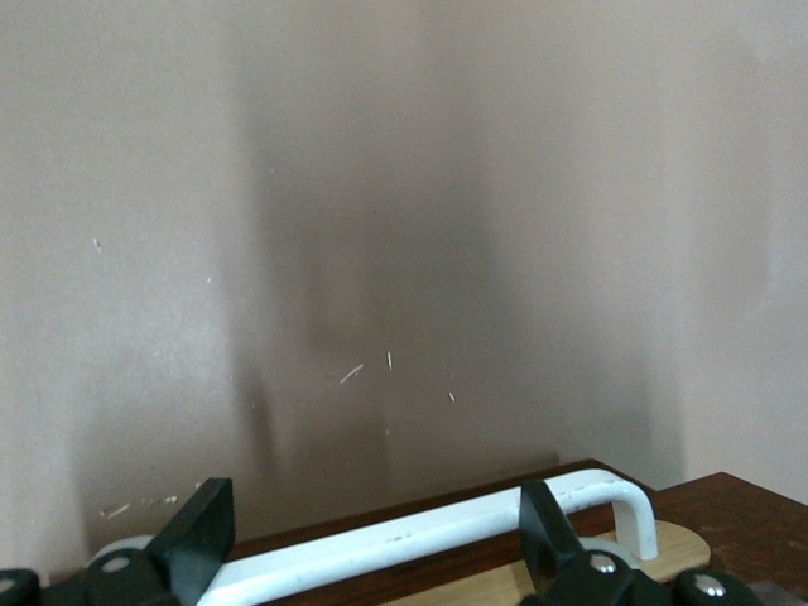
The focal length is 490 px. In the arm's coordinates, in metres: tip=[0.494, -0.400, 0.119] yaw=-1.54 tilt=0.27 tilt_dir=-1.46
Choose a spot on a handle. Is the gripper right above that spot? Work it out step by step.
Handle: at (417, 537)
Going straight down, the gripper lands at: (332, 400)
Offset right in the image ≈ 0.010 m
Offset up in the image ≈ -0.010 m
Image right, in the arm's axes = (cos(yaw), sin(yaw)) = (cos(-1.54), sin(-1.54)) = (0.031, -1.000)
Image up, in the arm's axes = (-sin(yaw), cos(yaw)) = (1.000, 0.031)
Move = offset right × image right + offset up × image up = 0.010 × (0.031, -1.000) + (-0.010) × (1.000, 0.031) = (-0.010, -0.010) m
Goal = tip + move = (0.494, -0.400) + (-0.010, -0.010) = (0.484, -0.410) m
Length of the move = √((-0.010)² + (-0.010)²) = 0.014 m
Lined up (within 0.02 m)? 0.014 < 0.02, so yes
